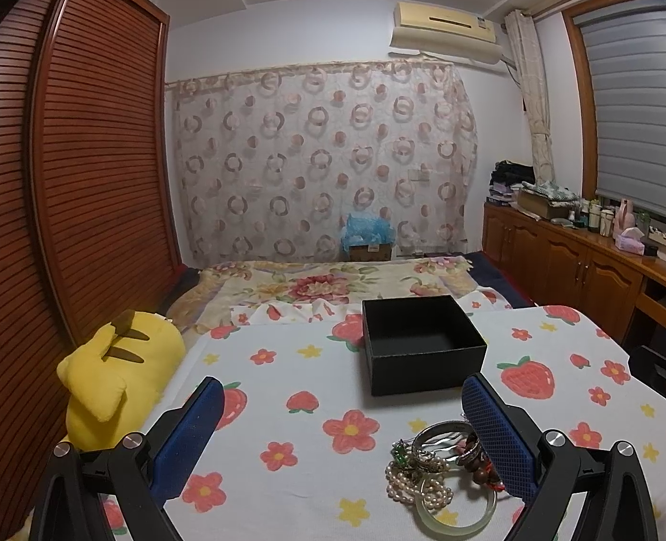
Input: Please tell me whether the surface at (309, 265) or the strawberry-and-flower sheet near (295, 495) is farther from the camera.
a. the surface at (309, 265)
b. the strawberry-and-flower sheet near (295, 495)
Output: a
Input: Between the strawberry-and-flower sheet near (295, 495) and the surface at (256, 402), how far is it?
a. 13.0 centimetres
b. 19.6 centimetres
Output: a
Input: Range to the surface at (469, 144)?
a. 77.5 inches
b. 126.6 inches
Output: a
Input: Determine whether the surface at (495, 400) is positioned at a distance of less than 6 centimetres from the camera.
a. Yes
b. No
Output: b
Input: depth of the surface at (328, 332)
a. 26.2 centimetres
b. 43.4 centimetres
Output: b
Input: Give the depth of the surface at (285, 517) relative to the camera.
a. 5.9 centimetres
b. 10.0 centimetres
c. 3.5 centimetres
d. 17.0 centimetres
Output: d
